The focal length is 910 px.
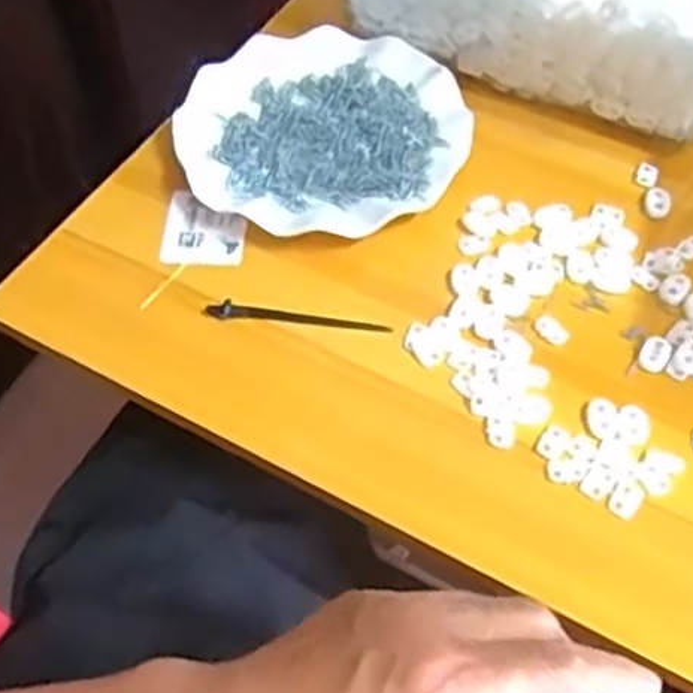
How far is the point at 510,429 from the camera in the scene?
47.7cm

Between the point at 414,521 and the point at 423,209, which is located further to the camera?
the point at 423,209

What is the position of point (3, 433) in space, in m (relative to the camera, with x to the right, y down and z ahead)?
(-0.388, 0.099, 1.025)

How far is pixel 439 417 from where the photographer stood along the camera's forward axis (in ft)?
1.590

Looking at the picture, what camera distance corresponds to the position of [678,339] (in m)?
0.509

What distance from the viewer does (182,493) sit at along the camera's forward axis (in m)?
0.545

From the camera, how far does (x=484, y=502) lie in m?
0.464

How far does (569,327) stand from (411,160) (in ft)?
0.484

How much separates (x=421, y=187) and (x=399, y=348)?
112mm

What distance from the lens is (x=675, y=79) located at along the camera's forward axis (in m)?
0.555

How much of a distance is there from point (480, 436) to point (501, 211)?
161mm

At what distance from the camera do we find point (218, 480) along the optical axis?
1.791 ft

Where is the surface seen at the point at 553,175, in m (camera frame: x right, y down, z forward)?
(0.132, -0.109, 0.585)

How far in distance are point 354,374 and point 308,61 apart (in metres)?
0.252

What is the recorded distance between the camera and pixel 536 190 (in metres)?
0.576

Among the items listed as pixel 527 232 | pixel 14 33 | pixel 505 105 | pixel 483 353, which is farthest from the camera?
pixel 14 33

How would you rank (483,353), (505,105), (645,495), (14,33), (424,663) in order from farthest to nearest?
(14,33)
(505,105)
(483,353)
(645,495)
(424,663)

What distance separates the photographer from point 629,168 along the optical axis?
1.940 ft

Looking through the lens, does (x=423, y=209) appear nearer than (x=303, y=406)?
No

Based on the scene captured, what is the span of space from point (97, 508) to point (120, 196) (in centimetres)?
19.5

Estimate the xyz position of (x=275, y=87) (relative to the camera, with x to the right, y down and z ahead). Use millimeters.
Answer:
(-48, -175, 623)

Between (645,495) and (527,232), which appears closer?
(645,495)

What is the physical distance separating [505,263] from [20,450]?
0.685 metres
